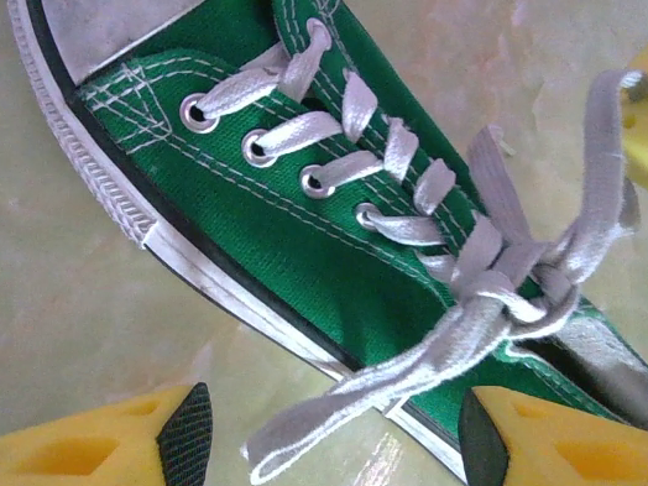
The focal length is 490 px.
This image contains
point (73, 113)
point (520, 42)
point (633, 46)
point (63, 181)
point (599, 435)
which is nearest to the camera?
point (599, 435)

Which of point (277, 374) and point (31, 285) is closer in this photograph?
point (31, 285)

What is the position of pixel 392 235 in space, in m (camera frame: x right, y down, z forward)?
(0.017, -0.002, 0.121)

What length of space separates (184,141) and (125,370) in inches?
2.53

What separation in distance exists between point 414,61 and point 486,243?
105 millimetres

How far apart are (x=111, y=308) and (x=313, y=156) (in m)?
0.070

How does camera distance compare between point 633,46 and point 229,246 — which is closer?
point 229,246

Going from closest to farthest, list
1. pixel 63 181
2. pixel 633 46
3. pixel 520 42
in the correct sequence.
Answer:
1. pixel 63 181
2. pixel 520 42
3. pixel 633 46

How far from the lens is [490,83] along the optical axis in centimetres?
20.1

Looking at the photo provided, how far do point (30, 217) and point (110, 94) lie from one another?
0.144ft

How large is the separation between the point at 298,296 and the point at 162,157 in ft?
0.158

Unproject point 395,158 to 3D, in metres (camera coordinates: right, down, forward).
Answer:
(0.017, -0.021, 0.118)

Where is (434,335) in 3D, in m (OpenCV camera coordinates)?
(0.024, 0.020, 0.107)

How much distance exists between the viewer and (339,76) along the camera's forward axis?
0.405 ft

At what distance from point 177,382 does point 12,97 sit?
9.2cm

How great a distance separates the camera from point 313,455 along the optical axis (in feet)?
0.486

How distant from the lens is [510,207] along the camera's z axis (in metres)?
0.125

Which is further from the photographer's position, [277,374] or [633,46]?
[633,46]

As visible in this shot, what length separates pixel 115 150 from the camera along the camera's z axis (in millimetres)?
116

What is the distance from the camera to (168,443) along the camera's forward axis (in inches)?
2.99

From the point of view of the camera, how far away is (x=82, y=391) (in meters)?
0.129

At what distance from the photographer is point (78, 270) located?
0.437 ft

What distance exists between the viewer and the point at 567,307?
0.107 metres
